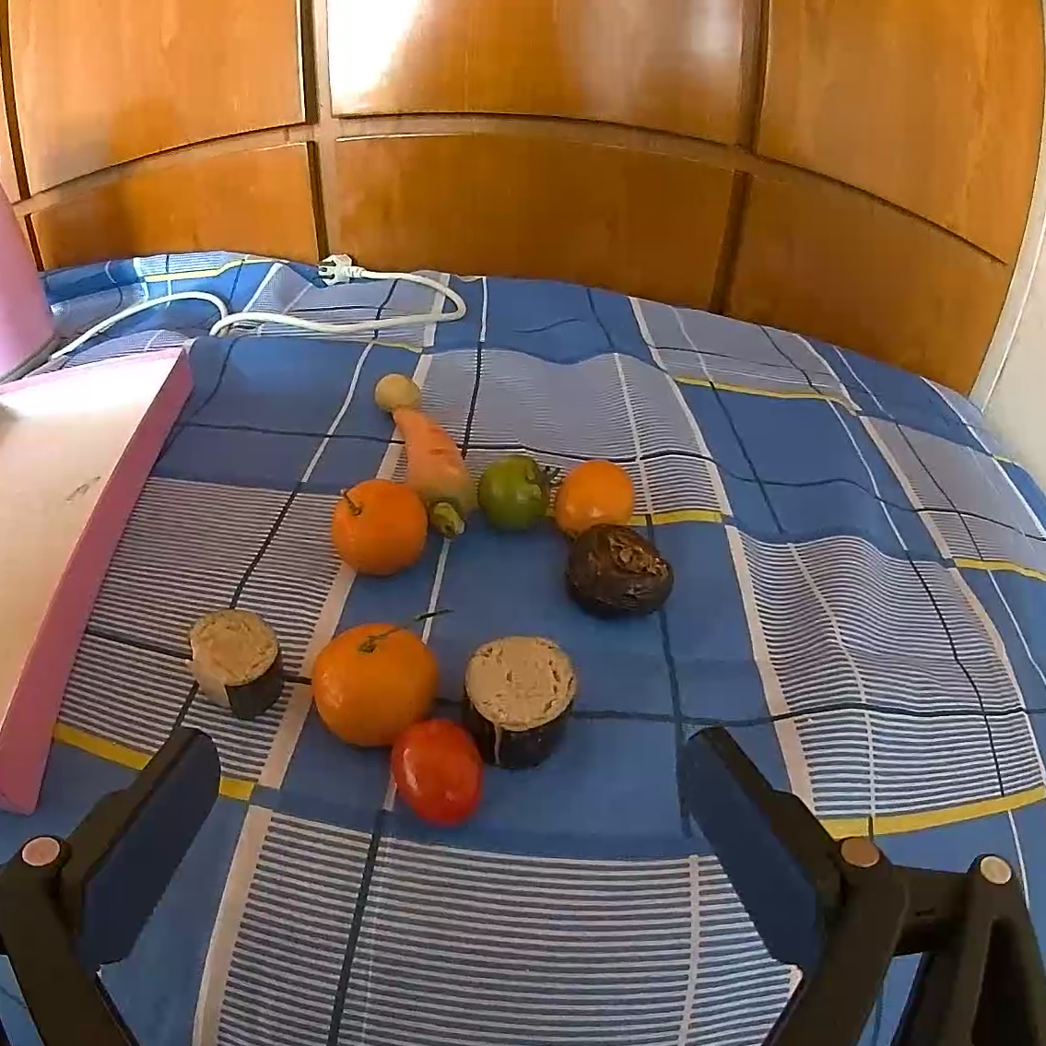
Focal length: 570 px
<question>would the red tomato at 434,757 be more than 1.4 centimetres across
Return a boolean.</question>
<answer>true</answer>
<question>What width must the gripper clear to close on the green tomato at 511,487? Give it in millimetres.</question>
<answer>30 millimetres</answer>
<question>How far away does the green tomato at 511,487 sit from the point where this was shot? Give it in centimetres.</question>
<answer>23.5 centimetres</answer>
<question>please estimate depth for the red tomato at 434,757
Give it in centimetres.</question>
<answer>15.0 centimetres</answer>
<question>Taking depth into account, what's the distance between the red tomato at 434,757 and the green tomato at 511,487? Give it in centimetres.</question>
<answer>12.4 centimetres</answer>
